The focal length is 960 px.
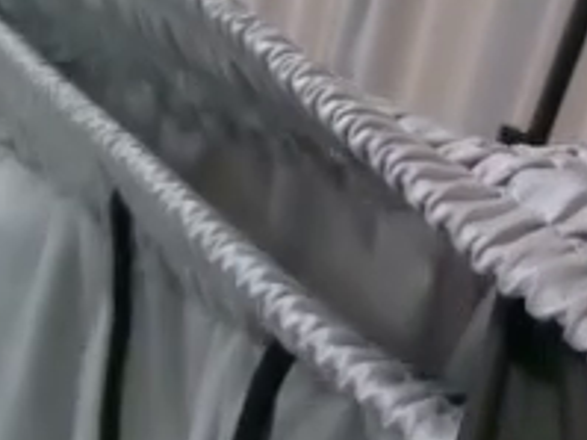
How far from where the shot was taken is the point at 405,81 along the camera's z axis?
207.3cm

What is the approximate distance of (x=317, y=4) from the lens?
2387 mm

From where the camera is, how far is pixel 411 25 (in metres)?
2.041

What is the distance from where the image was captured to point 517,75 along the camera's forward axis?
5.749 feet

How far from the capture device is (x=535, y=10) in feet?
5.566
